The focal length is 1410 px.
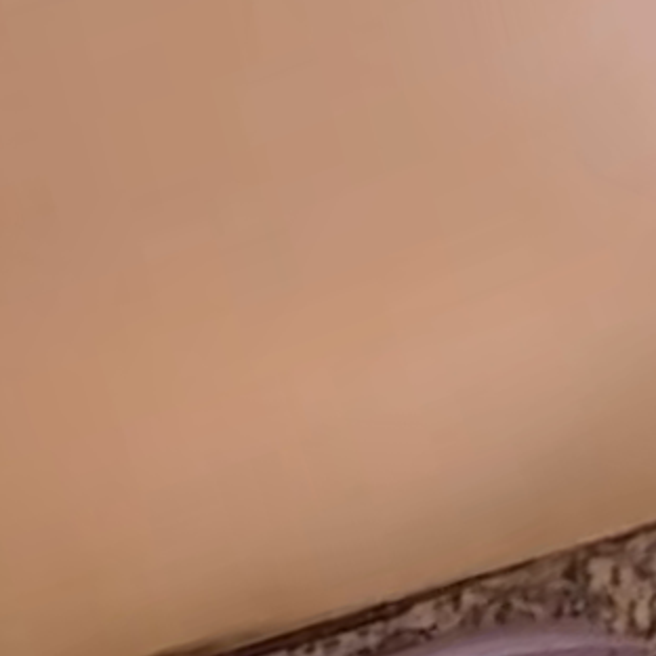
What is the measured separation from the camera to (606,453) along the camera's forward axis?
0.710 meters

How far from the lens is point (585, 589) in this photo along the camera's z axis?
0.666 m

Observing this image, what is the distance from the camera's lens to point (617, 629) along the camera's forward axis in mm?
654

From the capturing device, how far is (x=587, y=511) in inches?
27.83

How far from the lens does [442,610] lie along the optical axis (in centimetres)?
65.0

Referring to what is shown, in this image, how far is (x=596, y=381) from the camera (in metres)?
0.717

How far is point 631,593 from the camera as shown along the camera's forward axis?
669 mm

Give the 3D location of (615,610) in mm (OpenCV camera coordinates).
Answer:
(133, 132, 662)

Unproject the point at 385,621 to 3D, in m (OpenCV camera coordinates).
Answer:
(0.027, 0.135, 0.643)

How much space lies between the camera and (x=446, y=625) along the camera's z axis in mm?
646

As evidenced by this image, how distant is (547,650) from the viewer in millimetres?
638
